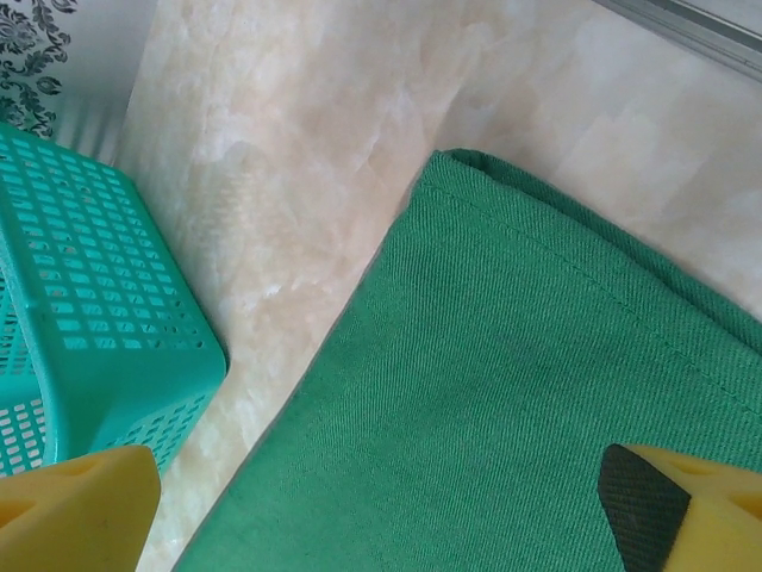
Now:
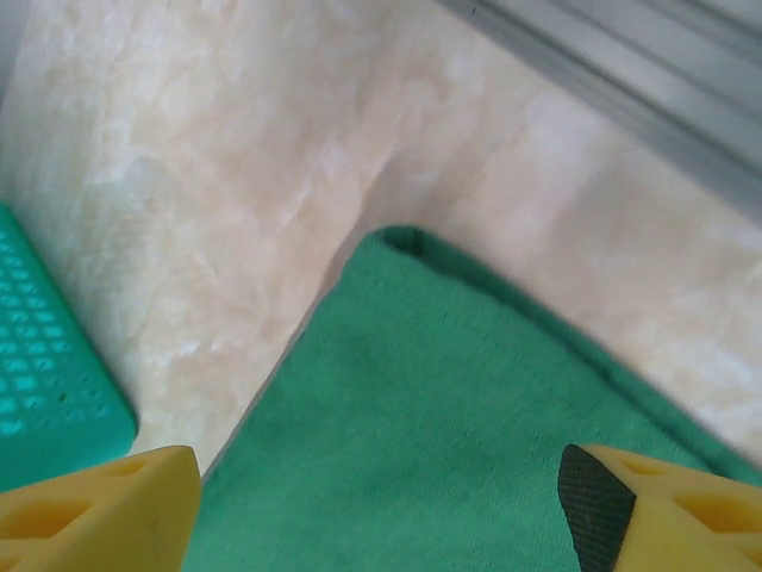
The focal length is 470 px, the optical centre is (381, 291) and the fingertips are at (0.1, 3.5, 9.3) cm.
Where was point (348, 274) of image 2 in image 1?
[416, 193]
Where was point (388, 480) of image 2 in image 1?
[450, 395]
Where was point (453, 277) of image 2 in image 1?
[513, 189]
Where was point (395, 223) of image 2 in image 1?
[459, 147]
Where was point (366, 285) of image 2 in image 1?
[432, 202]
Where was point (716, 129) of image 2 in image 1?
out of view
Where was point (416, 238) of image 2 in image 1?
[479, 158]
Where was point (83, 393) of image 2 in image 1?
[187, 330]
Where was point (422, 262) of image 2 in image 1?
[484, 176]
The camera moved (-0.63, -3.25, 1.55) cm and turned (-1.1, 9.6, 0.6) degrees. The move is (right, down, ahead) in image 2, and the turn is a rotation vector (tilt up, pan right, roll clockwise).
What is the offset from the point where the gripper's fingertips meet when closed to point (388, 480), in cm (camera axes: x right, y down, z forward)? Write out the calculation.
In image 1: (450, 395)
Lens distortion: small
With the camera's turn undone = (450, 395) rotated by (1.1, -9.6, -0.6) degrees = (372, 384)
Parallax in y = 384 - 480 = -96 px
Pixels from centre = 384 - 291 = 93 px
Depth = (focal length × move down - pixels from centre × move ahead) / parallax = (470 × (-3.25) - 93 × 1.55) / (-96) = (-1527.5 - 144.15) / (-96) = -1671.65 / (-96) = 17.4 cm
Right of the camera = (x - centre x) × depth / focal length = (388 - 381) × 17.4 / 470 = 0.3 cm
Down from the camera = (y - centre y) × depth / focal length = (480 - 291) × 17.4 / 470 = 7.0 cm
Offset = (right, down, depth) - fingertips = (0.3, 7.0, 17.4) - (0.1, 3.5, 9.3) = (0.2, 3.5, 8.1) cm
If I closed now, would that point be between the fingertips? no
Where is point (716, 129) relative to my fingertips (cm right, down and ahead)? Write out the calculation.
In image 1: out of view, so can't triangulate
Depth by eye ≈ 12.5 cm
Right of the camera = (x - centre x) × depth / focal length = (716 - 381) × 12.5 / 470 = 8.9 cm
Down from the camera = (y - centre y) × depth / focal length = (129 - 291) × 12.5 / 470 = -4.3 cm
Offset = (right, down, depth) - fingertips = (8.9, -4.3, 12.5) - (0.1, 3.5, 9.3) = (8.8, -7.8, 3.2) cm
If I closed now, would that point be between the fingertips? no
